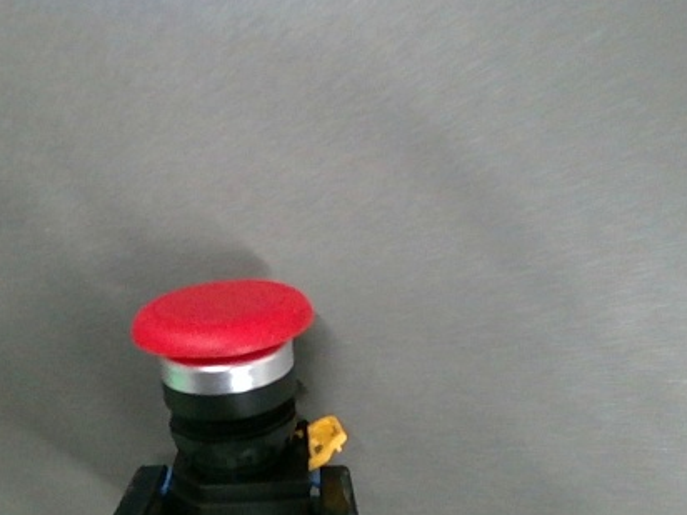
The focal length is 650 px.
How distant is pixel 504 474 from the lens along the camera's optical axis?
6.78 inches

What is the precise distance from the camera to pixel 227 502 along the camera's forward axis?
13.4 centimetres

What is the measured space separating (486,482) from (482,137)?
3.52 inches

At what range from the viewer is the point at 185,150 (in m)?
0.15

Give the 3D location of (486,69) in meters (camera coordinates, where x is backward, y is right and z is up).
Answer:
(-0.154, 0.032, 0.043)

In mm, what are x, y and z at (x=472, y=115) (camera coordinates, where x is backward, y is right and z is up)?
(-156, 30, 33)

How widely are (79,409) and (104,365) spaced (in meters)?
0.01

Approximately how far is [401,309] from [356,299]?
0.038 ft

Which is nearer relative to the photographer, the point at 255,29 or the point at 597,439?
the point at 255,29

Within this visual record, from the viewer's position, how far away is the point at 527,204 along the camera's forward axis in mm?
160

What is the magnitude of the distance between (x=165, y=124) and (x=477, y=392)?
10.3 cm

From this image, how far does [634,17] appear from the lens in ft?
0.51

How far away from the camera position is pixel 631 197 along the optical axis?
0.528 feet

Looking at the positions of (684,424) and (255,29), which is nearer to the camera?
(255,29)

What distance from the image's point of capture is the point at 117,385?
0.535ft

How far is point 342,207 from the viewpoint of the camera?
15.8 cm

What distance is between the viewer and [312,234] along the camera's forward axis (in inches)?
6.24

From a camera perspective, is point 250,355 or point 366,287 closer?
point 250,355

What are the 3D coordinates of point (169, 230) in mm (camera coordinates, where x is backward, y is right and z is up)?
(-156, -43, 7)

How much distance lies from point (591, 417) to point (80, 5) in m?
0.16
